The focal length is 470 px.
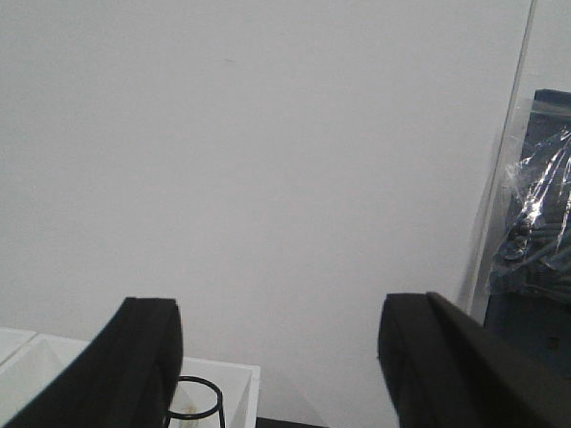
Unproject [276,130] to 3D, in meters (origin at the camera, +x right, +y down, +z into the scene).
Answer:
(-0.013, -0.121, 0.687)

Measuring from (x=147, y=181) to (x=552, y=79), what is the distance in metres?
0.58

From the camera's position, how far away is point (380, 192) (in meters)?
0.70

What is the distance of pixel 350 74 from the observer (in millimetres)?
672

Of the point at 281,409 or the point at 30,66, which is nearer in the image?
the point at 30,66

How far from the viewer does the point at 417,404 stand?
0.09 metres

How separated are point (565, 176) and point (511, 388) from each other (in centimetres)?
64.5

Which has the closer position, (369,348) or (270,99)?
(270,99)

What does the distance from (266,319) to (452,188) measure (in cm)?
33.9

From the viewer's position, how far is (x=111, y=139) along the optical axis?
2.264 feet

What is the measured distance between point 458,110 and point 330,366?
1.404ft

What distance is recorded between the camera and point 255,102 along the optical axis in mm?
681

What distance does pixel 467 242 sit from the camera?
71.4 cm

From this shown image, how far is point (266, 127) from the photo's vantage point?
687 mm

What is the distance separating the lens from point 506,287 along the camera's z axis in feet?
2.06

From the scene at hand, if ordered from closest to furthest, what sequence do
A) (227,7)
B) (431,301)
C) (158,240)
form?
(431,301), (227,7), (158,240)

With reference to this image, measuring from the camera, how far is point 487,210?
0.68m

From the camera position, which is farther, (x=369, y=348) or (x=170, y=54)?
(x=369, y=348)

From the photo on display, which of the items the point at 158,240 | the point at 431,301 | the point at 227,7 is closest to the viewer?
the point at 431,301

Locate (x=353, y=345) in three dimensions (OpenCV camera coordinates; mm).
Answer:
(104, 202, 738)

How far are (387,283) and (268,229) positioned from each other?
19.7cm

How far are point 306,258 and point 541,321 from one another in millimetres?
347

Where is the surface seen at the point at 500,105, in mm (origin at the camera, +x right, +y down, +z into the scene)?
(304, -154, 676)
